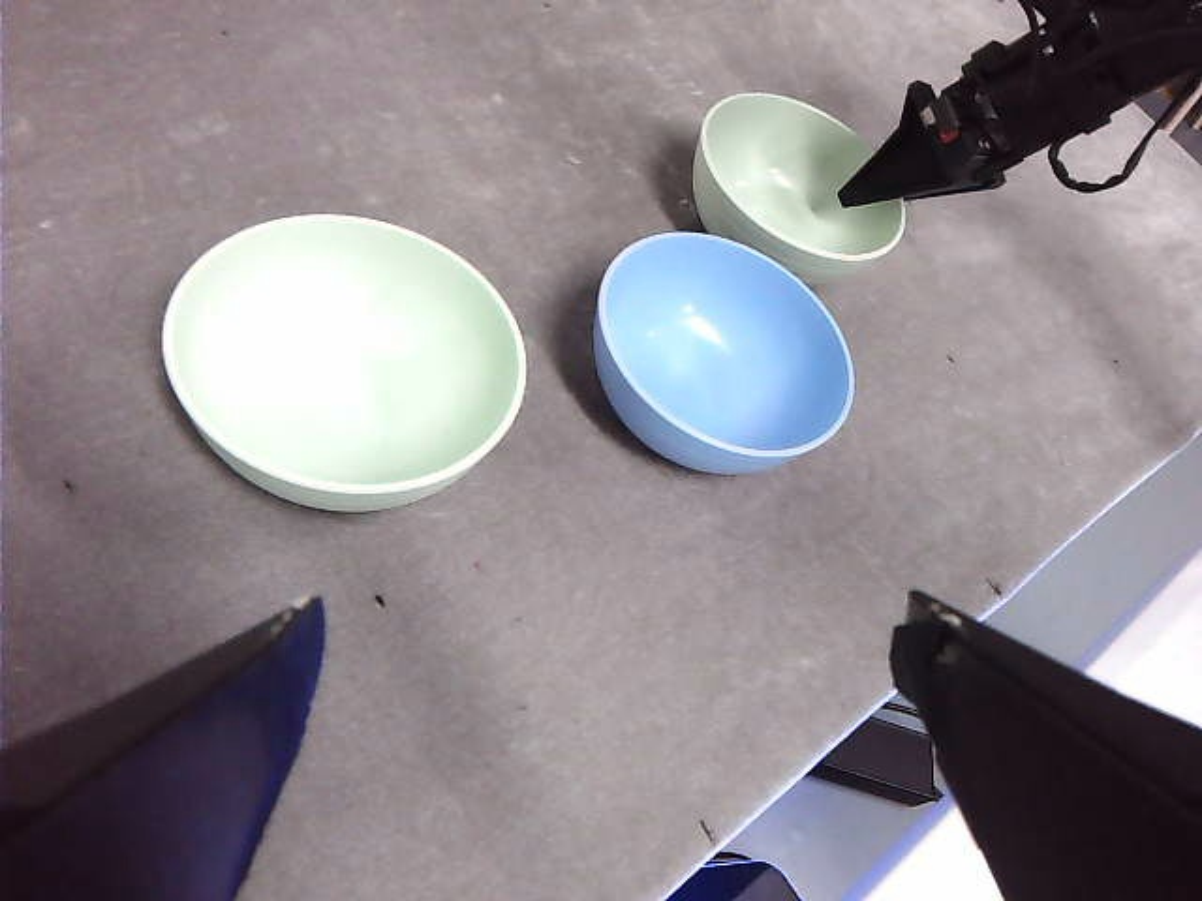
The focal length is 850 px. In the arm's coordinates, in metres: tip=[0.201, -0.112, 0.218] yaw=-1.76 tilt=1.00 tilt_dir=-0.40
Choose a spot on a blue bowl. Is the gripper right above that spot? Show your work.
Blue bowl: at (724, 361)
Where the gripper would land: (431, 865)
Offset right in the picture ≈ 0.130 m
Offset up in the picture ≈ 0.258 m
Picture right, in the arm's axes = (cos(yaw), sin(yaw)) = (cos(-1.76), sin(-1.76)) = (-0.188, -0.982)
Picture up, in the arm's axes = (-sin(yaw), cos(yaw)) = (0.982, -0.188)
Move = offset right × picture right + offset up × picture up = 0.130 × (-0.188, -0.982) + 0.258 × (0.982, -0.188) = (0.229, -0.176) m
Target = tip + move = (0.201, -0.112) + (0.229, -0.176) = (0.430, -0.288) m
Length of the move = √(0.229² + (-0.176)²) = 0.289 m
Lined up (within 0.02 m)? 0.289 ≥ 0.02, so no
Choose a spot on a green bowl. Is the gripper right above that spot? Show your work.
Green bowl: at (344, 361)
Where the gripper would land: (431, 865)
Offset right in the picture ≈ -0.065 m
Offset up in the picture ≈ 0.205 m
Picture right, in the arm's axes = (cos(yaw), sin(yaw)) = (cos(-1.76), sin(-1.76)) = (-0.188, -0.982)
Picture up, in the arm's axes = (-sin(yaw), cos(yaw)) = (0.982, -0.188)
Move = offset right × picture right + offset up × picture up = -0.065 × (-0.188, -0.982) + 0.205 × (0.982, -0.188) = (0.214, 0.025) m
Target = tip + move = (0.201, -0.112) + (0.214, 0.025) = (0.415, -0.087) m
Length of the move = √(0.214² + 0.025²) = 0.215 m
Lined up (within 0.02 m)? 0.215 ≥ 0.02, so no
